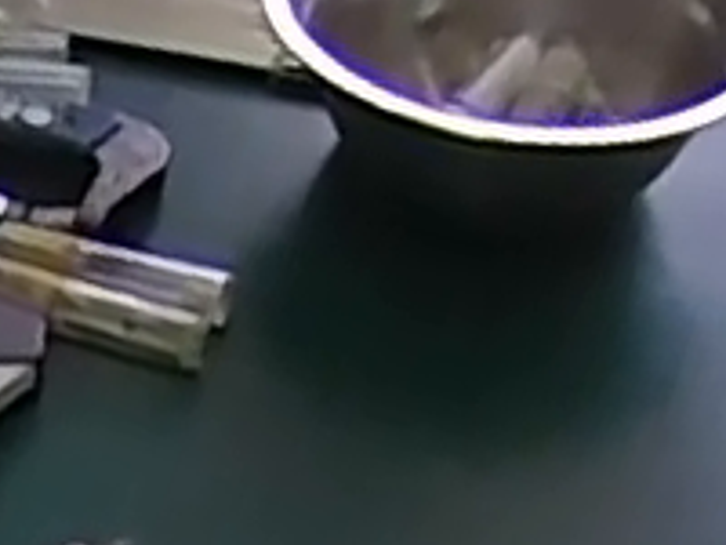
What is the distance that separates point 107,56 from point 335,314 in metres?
0.11

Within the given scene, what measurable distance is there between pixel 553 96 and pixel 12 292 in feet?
0.51

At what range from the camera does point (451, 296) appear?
0.50 m

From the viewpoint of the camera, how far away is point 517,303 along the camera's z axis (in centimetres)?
50.6

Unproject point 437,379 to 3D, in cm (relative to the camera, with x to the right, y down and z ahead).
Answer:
(1.8, 2.6, 49.2)

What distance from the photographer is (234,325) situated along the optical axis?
47.6cm

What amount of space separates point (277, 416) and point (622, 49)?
5.63 inches

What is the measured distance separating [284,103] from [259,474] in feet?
0.42

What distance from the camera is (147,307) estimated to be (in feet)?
1.51

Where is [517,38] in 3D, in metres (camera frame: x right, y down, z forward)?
(0.040, -0.061, 0.539)

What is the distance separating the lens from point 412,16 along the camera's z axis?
0.55m

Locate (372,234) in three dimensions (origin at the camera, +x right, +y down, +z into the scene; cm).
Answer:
(0.2, -0.9, 50.5)

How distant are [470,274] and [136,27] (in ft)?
0.40

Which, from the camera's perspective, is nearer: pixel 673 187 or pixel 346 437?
pixel 346 437

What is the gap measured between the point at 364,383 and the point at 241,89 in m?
0.11

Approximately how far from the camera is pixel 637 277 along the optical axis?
1.690ft

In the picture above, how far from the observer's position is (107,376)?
0.46m

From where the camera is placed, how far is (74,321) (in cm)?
46.2

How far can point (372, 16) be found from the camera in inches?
21.50
